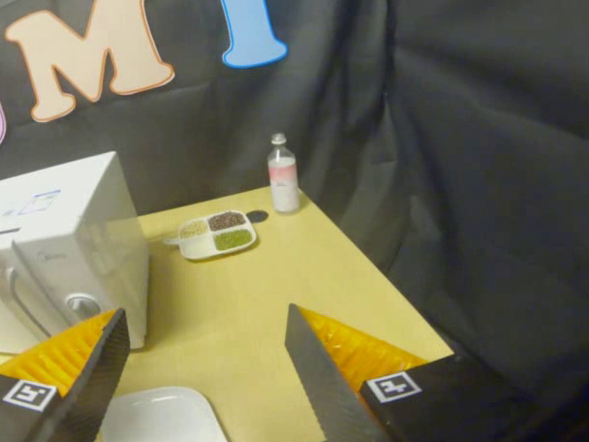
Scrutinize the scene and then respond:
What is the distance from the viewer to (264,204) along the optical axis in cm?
74.9

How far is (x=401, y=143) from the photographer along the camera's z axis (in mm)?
862

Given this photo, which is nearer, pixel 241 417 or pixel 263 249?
pixel 241 417

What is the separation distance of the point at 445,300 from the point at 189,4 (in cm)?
117.2

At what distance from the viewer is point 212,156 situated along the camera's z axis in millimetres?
737

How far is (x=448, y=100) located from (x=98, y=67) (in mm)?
843

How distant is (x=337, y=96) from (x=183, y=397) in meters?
0.808

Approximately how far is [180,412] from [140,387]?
78mm

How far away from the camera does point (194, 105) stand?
2.137 ft

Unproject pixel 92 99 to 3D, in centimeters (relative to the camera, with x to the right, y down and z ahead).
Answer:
(-45.0, -31.6, 54.7)

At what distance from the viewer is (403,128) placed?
83.0 centimetres

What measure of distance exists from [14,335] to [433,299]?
1.085m

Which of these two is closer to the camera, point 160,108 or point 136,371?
point 136,371

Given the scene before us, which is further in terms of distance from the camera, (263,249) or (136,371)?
(263,249)

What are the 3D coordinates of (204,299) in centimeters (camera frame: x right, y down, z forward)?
(-13.9, 14.8, 47.9)

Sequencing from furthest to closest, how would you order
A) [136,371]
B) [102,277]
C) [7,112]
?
[7,112] → [136,371] → [102,277]

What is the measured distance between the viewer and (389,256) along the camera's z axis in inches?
41.31

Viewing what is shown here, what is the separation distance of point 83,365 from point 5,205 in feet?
1.290

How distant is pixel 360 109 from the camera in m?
0.805

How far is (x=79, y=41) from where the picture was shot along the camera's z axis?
0.457m

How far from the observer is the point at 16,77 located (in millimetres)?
430

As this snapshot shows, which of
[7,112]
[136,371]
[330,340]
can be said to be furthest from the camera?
[7,112]

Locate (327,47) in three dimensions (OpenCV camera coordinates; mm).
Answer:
(117, -484, 678)
